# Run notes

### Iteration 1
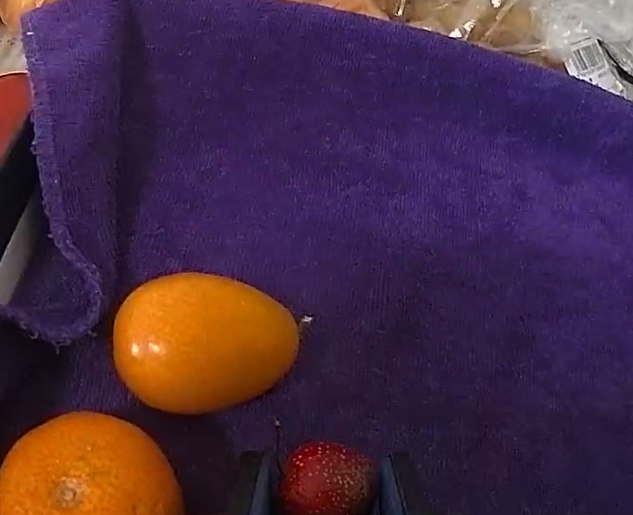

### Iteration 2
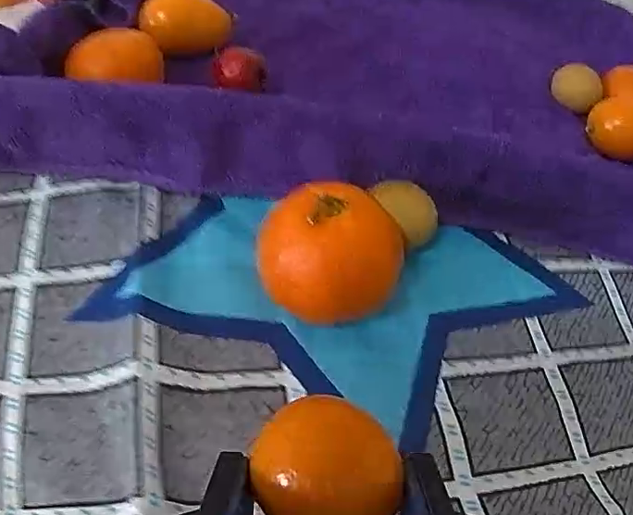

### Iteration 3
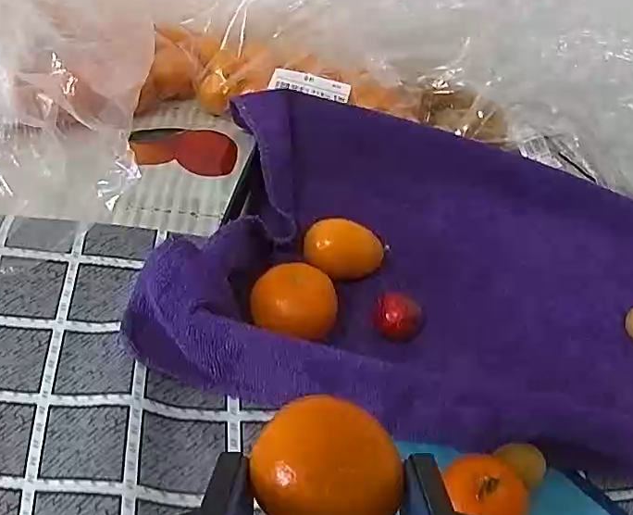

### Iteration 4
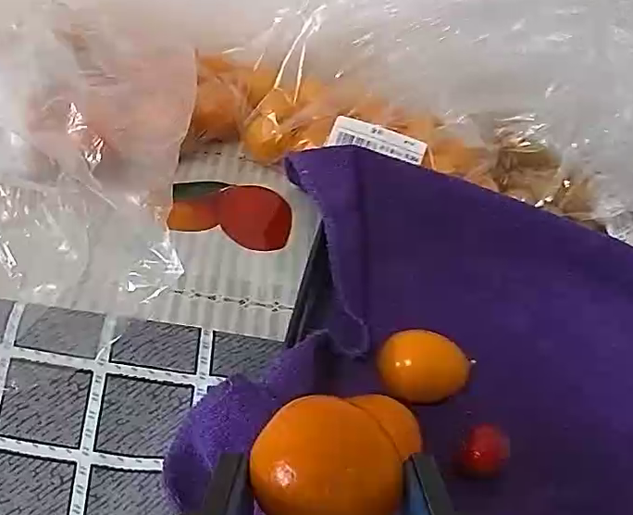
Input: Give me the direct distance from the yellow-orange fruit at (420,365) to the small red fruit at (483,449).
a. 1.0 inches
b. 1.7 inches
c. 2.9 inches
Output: b.
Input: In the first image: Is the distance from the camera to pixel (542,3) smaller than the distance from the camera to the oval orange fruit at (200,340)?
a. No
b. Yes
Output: a.
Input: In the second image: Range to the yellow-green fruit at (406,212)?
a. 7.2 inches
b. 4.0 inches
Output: a.
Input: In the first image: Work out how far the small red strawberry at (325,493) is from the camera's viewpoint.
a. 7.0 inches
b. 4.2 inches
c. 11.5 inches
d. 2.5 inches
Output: b.
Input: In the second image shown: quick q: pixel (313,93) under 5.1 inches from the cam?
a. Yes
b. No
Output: b.
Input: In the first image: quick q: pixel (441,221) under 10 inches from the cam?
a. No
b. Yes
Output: b.
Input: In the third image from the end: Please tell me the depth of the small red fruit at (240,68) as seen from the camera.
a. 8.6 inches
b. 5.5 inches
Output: a.
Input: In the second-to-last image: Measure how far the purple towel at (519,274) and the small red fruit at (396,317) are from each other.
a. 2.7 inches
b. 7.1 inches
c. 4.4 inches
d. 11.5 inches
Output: c.
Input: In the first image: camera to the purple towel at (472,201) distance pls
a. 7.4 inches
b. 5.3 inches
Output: a.
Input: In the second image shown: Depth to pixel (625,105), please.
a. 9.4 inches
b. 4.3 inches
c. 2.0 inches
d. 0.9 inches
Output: a.
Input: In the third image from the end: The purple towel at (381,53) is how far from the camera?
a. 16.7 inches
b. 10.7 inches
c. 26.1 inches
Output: b.
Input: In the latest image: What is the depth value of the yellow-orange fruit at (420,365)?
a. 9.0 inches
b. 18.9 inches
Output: a.
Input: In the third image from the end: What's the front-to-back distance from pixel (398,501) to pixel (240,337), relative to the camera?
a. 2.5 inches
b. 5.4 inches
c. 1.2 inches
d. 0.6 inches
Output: a.
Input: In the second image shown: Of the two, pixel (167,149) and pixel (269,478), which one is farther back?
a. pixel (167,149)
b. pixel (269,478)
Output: a.
